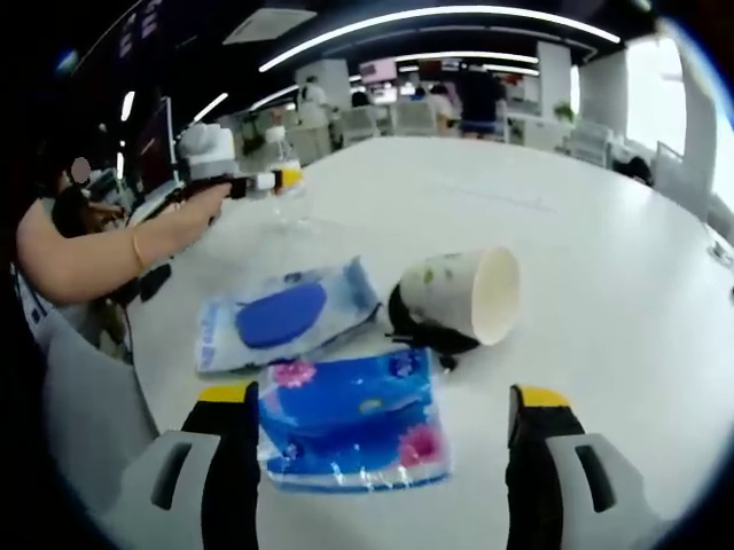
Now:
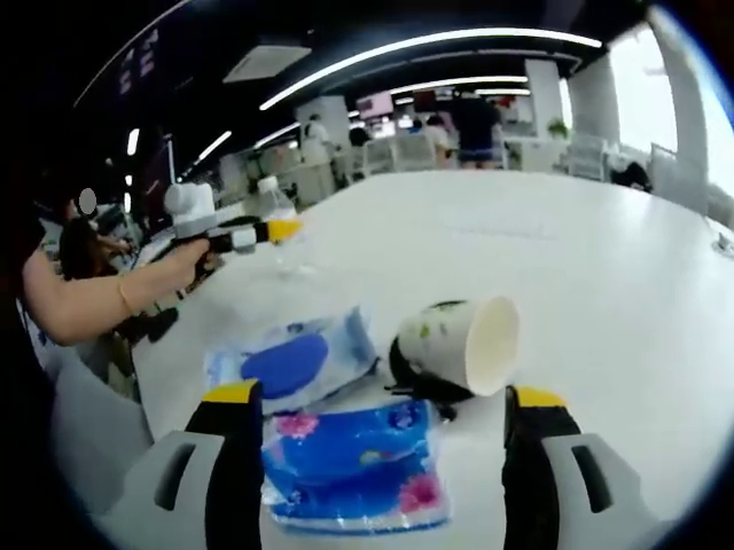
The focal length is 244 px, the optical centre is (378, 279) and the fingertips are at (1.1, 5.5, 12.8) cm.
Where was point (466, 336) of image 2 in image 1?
[472, 281]
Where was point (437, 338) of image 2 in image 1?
[441, 283]
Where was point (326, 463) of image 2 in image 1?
[324, 412]
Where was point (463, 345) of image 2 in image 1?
[470, 290]
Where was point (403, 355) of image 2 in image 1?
[404, 303]
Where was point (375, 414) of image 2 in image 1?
[375, 361]
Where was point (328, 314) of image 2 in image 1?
[327, 264]
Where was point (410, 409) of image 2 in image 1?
[410, 357]
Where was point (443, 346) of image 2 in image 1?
[447, 291]
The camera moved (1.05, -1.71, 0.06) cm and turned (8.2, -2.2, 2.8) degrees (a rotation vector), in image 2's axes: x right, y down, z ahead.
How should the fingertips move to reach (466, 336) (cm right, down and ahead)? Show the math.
In image 1: (472, 281)
Lens distortion: too large to triangulate
Depth ≈ 13.6 cm
Right of the camera ≈ 5.3 cm
Down from the camera ≈ 3.4 cm
Offset = (right, down, depth) − fingertips = (5.3, 3.4, 13.6) − (1.1, 5.5, 12.8) = (4.2, -2.1, 0.8) cm
If I closed now, would that point be between the fingertips? no
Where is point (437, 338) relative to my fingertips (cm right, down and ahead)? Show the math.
In image 1: (441, 283)
Lens distortion: too large to triangulate
Depth ≈ 15.7 cm
Right of the camera ≈ 4.0 cm
Down from the camera ≈ 4.0 cm
Offset = (right, down, depth) − fingertips = (4.0, 4.0, 15.7) − (1.1, 5.5, 12.8) = (2.9, -1.5, 2.9) cm
If I closed now, would that point be between the fingertips? no
